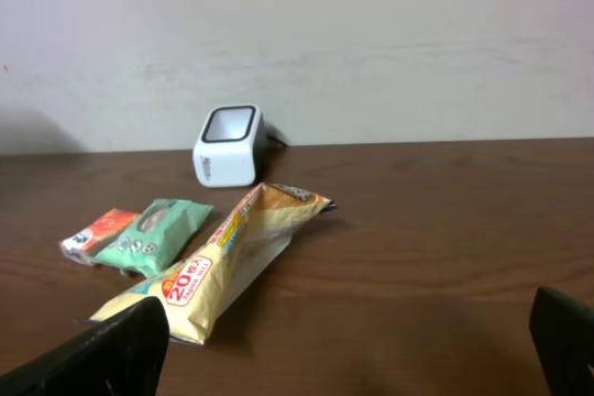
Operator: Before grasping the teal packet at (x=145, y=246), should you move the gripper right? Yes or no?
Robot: no
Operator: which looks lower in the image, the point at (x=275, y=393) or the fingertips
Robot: the point at (x=275, y=393)
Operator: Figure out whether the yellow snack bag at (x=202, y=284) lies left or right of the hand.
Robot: left
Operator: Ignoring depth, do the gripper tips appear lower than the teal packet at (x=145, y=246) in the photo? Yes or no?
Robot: yes
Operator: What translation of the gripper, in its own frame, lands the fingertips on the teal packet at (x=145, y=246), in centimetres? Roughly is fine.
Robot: 20cm left, 12cm down and 23cm forward
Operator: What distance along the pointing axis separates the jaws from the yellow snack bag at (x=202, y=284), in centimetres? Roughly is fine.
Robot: about 13cm
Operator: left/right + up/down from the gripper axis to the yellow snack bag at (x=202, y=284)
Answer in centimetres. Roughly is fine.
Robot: 10cm left and 9cm down
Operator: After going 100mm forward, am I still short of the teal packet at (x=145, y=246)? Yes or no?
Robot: yes
